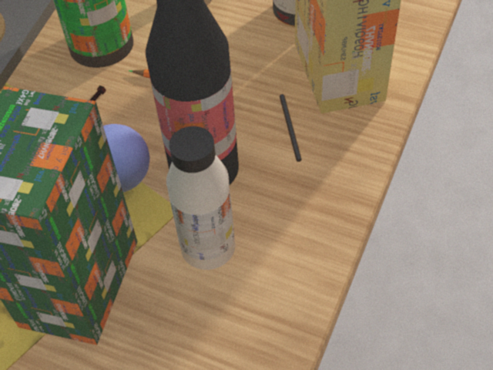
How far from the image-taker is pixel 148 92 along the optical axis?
709mm

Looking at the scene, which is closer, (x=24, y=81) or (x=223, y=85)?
(x=223, y=85)

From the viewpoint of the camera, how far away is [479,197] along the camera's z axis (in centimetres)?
135.0

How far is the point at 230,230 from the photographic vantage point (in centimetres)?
57.2

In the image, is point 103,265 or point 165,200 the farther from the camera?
point 165,200

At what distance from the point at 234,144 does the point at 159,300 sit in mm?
138

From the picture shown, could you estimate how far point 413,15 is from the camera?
75.6 centimetres

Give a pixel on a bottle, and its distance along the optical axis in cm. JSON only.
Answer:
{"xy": [200, 199], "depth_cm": 51.9}

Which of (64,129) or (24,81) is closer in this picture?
(64,129)

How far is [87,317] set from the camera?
1.728ft

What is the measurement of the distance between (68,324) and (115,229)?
74 mm

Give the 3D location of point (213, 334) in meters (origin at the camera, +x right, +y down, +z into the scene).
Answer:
(-0.024, 0.110, 0.560)

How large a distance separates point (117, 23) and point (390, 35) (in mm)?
252

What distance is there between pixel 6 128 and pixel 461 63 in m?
1.249

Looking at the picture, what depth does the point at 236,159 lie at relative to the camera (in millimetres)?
635

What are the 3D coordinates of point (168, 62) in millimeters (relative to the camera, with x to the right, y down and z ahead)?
(-54, -84, 520)

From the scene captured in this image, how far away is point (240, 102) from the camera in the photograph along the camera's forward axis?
696 mm

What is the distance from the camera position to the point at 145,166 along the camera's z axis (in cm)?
61.6
